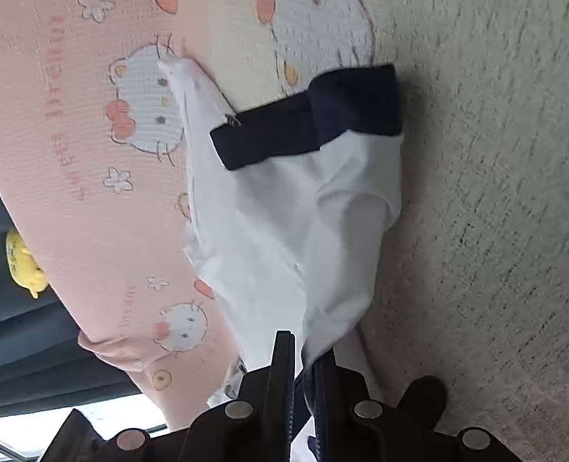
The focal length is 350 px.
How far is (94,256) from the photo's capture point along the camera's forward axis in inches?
26.28

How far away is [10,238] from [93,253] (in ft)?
1.016

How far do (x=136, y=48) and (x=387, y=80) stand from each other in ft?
1.552

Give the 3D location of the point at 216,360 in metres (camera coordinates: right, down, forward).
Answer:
(-0.187, 0.348, 0.880)

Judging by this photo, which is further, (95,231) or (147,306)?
(147,306)

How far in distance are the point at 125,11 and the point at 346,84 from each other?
46.8 cm

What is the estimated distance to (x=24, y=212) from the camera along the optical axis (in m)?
0.556

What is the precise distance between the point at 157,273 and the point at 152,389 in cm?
36.9

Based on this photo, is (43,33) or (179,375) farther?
(179,375)

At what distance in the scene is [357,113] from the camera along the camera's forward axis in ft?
0.248

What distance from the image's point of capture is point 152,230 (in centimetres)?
64.3

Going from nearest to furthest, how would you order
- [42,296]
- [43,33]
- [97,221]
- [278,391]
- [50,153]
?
[278,391] → [43,33] → [50,153] → [97,221] → [42,296]

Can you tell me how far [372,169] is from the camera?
0.081 meters

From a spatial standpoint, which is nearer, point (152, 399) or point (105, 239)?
point (105, 239)

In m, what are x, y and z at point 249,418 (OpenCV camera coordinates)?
(-0.009, 0.044, 0.073)

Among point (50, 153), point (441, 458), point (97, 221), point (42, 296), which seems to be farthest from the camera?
point (42, 296)

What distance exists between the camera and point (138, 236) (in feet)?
2.141

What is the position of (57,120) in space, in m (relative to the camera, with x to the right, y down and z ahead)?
(-0.377, -0.185, 0.461)

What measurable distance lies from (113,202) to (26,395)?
0.770 metres

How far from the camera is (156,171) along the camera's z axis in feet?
1.785

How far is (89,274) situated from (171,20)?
1.893 feet

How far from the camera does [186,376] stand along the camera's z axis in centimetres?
85.5

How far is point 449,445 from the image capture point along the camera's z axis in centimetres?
6.6
